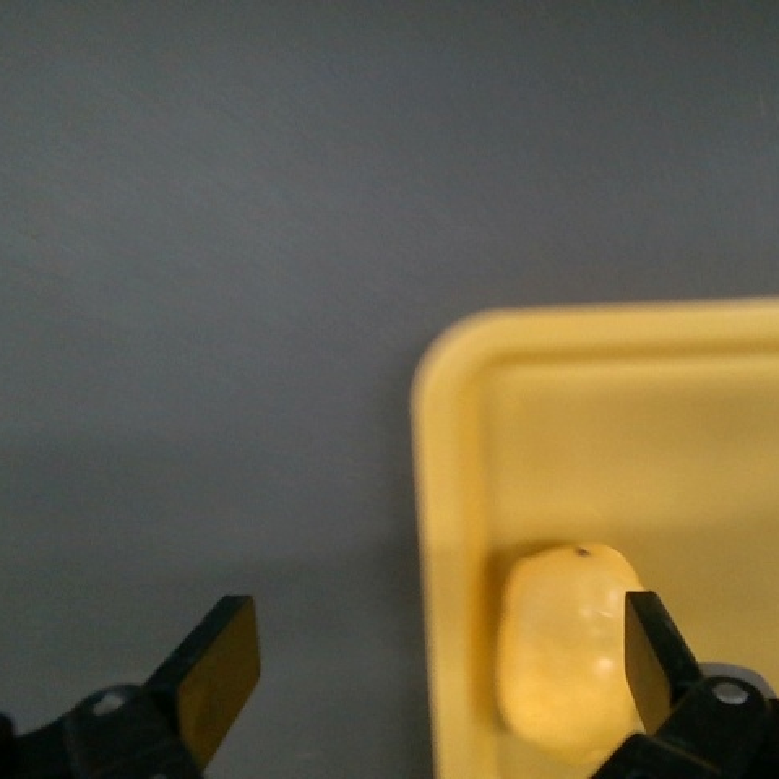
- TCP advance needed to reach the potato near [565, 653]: 6.9 cm
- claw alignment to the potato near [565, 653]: 4.2 cm to the right and 4.1 cm down
